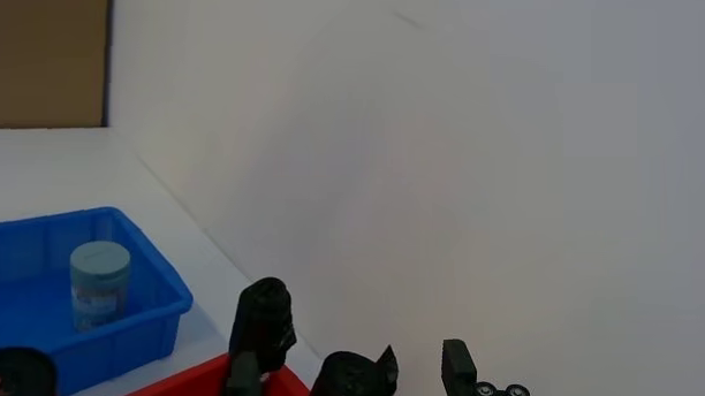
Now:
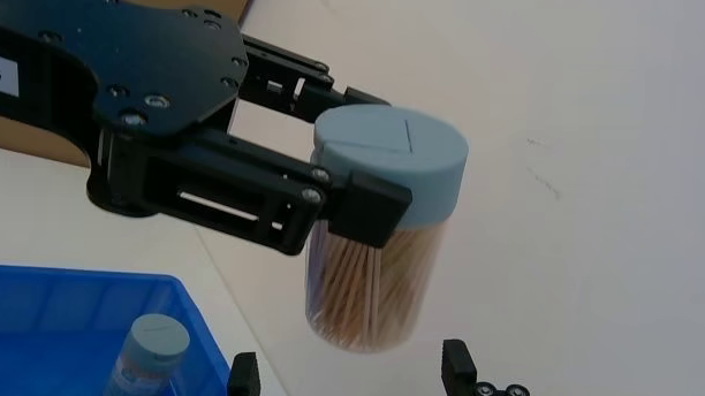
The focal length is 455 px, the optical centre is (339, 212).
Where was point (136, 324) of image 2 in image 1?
[74, 254]
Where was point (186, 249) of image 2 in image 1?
[134, 181]
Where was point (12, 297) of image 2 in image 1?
out of view
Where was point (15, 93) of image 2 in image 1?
moved
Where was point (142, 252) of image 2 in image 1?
[90, 194]
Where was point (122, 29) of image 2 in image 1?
moved
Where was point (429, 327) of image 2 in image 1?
[344, 192]
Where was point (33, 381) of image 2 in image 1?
[5, 323]
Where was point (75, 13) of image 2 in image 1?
moved
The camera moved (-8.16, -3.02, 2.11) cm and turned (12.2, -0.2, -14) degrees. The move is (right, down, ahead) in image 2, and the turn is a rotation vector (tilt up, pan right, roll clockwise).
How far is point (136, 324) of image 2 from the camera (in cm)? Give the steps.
Match in image 1: (74, 254)
Lens distortion: small
Corrected for the turn = (74, 254) rotated by (-12.2, 0.2, 14) degrees = (55, 285)
Shift in x = 55 − 136 = -81 px
Pixels from centre = 55 − 339 = -284 px
Depth = (focal length × move right − pixels from centre × move ahead) ÷ shift = (455 × (-8.16) − (-284) × 2.11) ÷ (-81) = (-3712.8 − (-599.24)) ÷ (-81) = -3113.56 ÷ (-81) = 38.4 cm
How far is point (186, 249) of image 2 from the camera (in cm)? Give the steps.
Match in image 1: (134, 181)
Lens distortion: small
Corrected for the turn = (134, 181) rotated by (-12.2, 0.2, 14) degrees = (138, 229)
Shift in x = 138 − 186 = -48 px
Pixels from centre = 138 − 339 = -201 px
Depth = (focal length × move right − pixels from centre × move ahead) ÷ shift = (455 × (-8.16) − (-201) × 2.11) ÷ (-48) = (-3712.8 − (-424.11)) ÷ (-48) = -3288.69 ÷ (-48) = 68.5 cm
